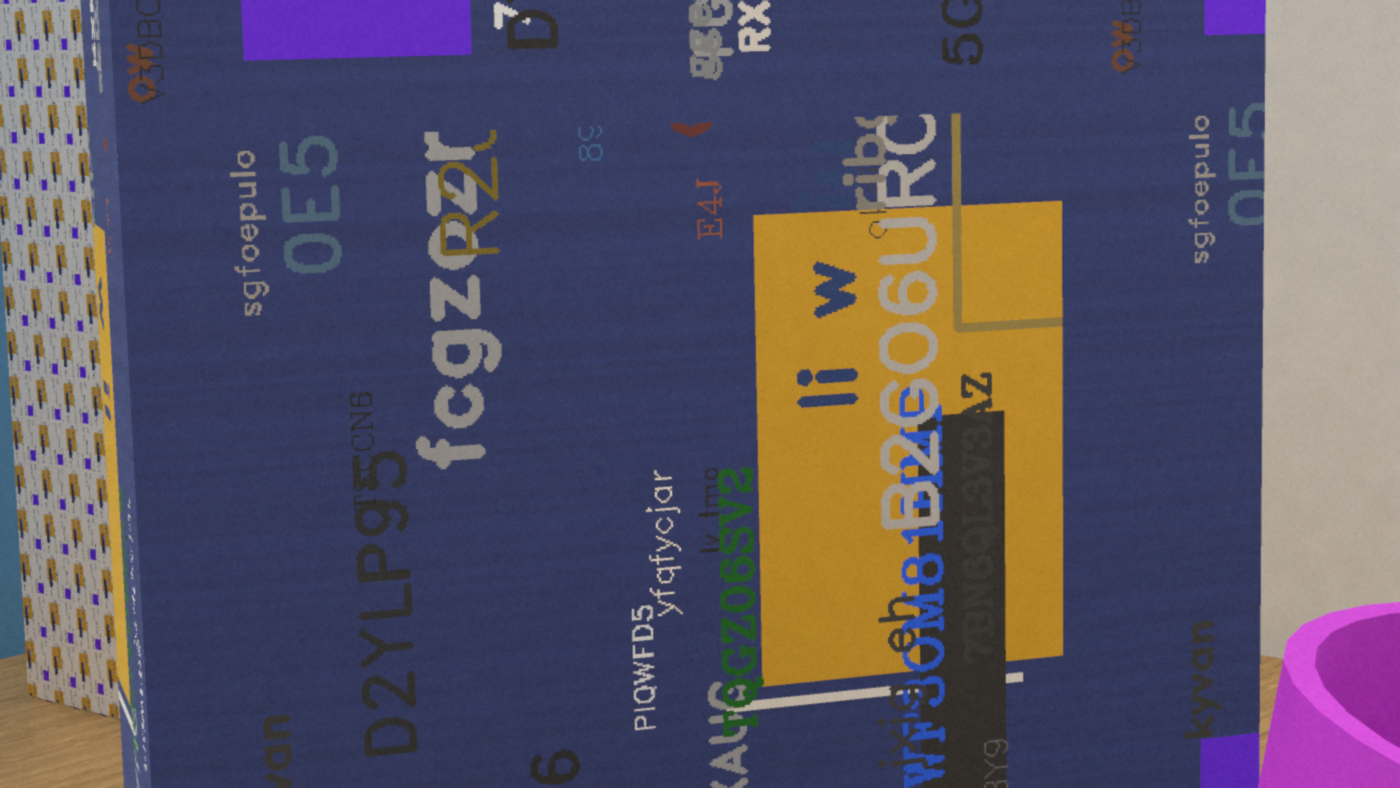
Find the difference in distance from the camera, the spot at (78, 215) versus the spot at (469, 290). Answer: 293.1 centimeters
Please tell me whether the spot at (562, 623) or the spot at (18, 580) is farther from the camera. Answer: the spot at (18, 580)
How far away does the spot at (599, 273) sit from the point where this was shot? Answer: 46.9 centimeters
How far is the spot at (326, 689) from where the picture was taken? Answer: 46.3 centimeters
